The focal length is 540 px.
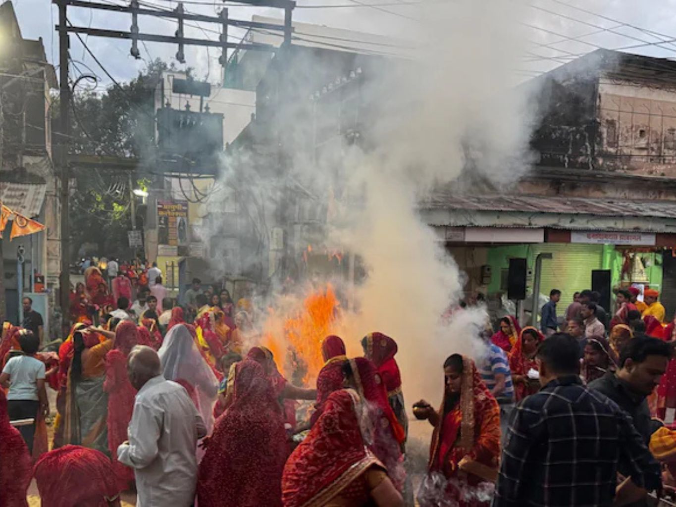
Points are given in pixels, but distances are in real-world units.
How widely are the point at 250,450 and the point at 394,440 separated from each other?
111cm

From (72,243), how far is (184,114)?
16.3 metres

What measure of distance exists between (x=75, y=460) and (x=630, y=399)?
3259 mm

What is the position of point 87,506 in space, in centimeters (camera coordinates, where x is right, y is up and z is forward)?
(-151, -152, 318)

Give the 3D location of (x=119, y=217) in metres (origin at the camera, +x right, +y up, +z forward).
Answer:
(-13.09, 2.18, 31.75)

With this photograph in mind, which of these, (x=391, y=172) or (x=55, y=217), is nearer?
(x=391, y=172)

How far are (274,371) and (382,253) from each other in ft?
17.4

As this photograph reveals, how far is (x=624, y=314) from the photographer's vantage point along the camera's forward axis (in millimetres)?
9335

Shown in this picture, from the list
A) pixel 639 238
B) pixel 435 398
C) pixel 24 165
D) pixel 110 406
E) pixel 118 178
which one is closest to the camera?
pixel 110 406

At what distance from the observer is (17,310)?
13.2m

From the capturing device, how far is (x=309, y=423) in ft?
14.5

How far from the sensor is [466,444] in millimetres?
3522

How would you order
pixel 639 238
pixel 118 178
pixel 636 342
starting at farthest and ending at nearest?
1. pixel 118 178
2. pixel 639 238
3. pixel 636 342

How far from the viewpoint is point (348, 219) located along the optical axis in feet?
36.9

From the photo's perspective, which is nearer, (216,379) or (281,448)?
(281,448)

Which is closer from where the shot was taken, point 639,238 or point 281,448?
point 281,448

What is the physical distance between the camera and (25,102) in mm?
16645

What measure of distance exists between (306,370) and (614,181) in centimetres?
1181

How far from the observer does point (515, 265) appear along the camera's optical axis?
13901 millimetres

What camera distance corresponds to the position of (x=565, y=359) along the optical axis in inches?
106

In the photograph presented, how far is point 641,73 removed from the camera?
17.3 metres

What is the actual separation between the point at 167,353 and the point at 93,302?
8.72 metres

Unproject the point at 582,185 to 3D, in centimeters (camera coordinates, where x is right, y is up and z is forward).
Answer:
(672, 188, 1532)
